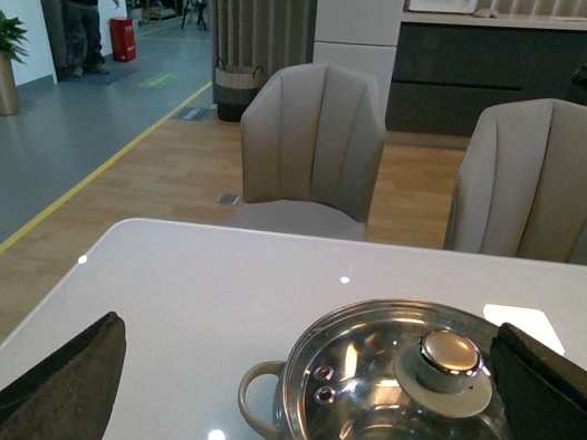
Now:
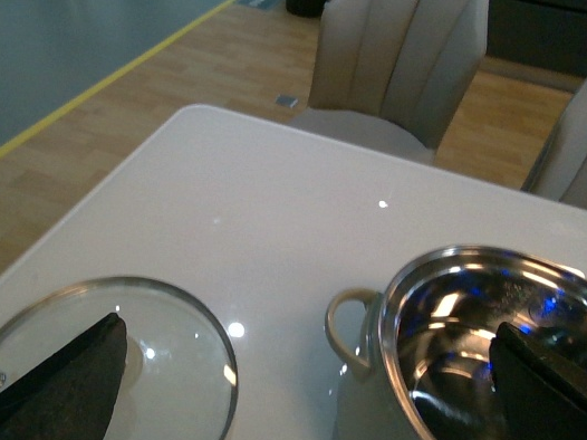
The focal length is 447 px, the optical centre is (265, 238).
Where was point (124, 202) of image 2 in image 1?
[60, 321]
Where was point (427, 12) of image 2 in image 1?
[331, 107]
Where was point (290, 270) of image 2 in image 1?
[223, 359]
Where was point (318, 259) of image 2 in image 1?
[249, 343]
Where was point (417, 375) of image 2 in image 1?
[342, 437]
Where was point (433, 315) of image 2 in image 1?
[342, 378]
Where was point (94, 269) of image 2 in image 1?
hidden
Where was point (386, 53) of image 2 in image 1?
[304, 145]
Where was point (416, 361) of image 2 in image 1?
[341, 425]
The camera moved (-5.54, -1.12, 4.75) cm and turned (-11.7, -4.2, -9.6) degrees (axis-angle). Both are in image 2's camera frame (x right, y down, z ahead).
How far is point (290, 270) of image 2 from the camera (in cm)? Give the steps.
Same point in image 1: (223, 359)
Lens distortion: small
Corrected for the turn = (223, 359) rotated by (11.7, 4.2, 9.6) degrees = (245, 259)
Shift in x = 245 - 290 = -45 px
Pixels from centre = 245 - 265 = -20 px
Depth = (focal length · move right - pixels from centre · move ahead) / shift = (447 · (-5.54) - (-20) · 4.75) / (-45) = (-2476.38 - (-95)) / (-45) = -2381.38 / (-45) = 52.9 cm
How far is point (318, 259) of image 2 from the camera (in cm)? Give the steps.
Same point in image 1: (249, 343)
Lens distortion: small
Corrected for the turn = (249, 343) rotated by (11.7, 4.2, 9.6) degrees = (272, 249)
Shift in x = 272 - 318 = -46 px
Pixels from centre = 272 - 265 = 7 px
Depth = (focal length · move right - pixels from centre · move ahead) / shift = (447 · (-5.54) - 7 · 4.75) / (-46) = (-2476.38 - 33.25) / (-46) = -2509.63 / (-46) = 54.6 cm
